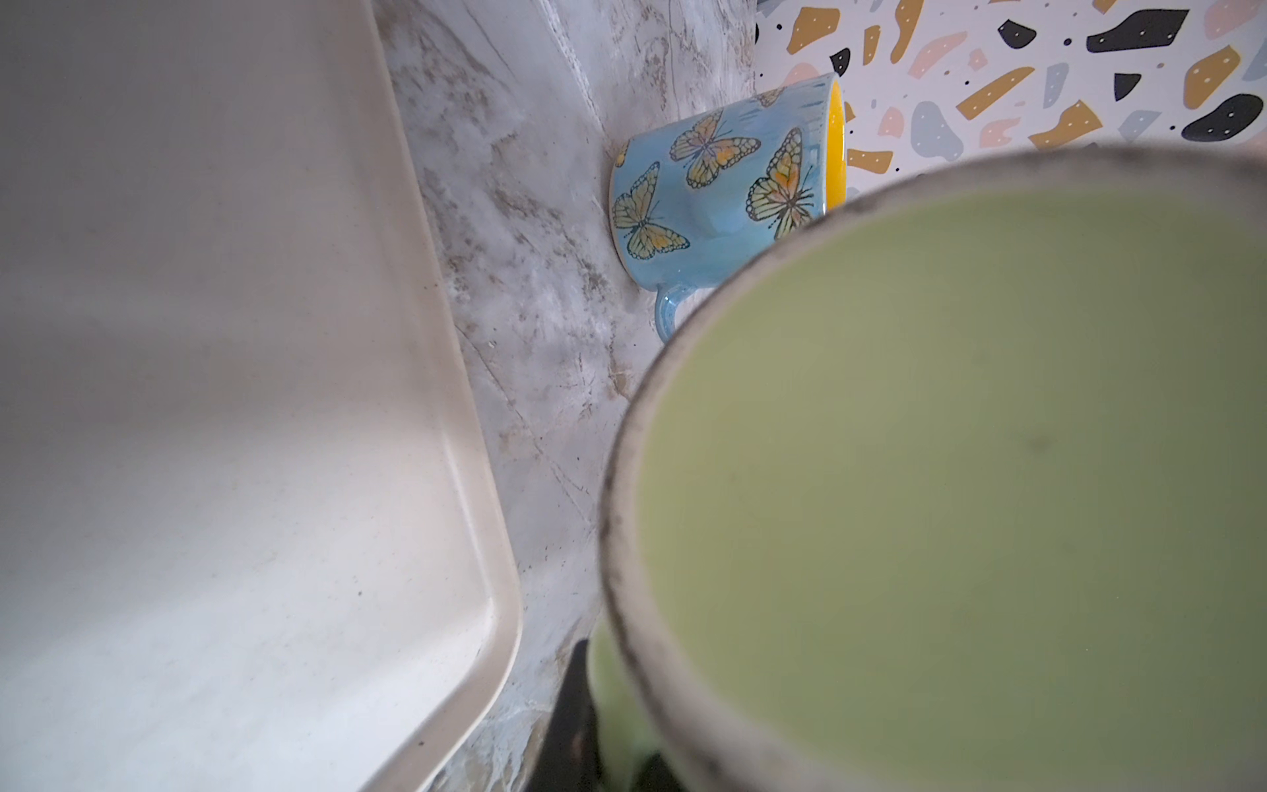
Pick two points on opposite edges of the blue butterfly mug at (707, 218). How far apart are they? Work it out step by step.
Real size ≈ 13.5 cm
Endpoints: (616, 251), (846, 169)
Size in pixels = sqrt((846 - 616)^2 + (251 - 169)^2) = 244 px
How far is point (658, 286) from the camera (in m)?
0.262
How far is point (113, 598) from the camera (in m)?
0.094
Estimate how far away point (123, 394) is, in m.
0.094
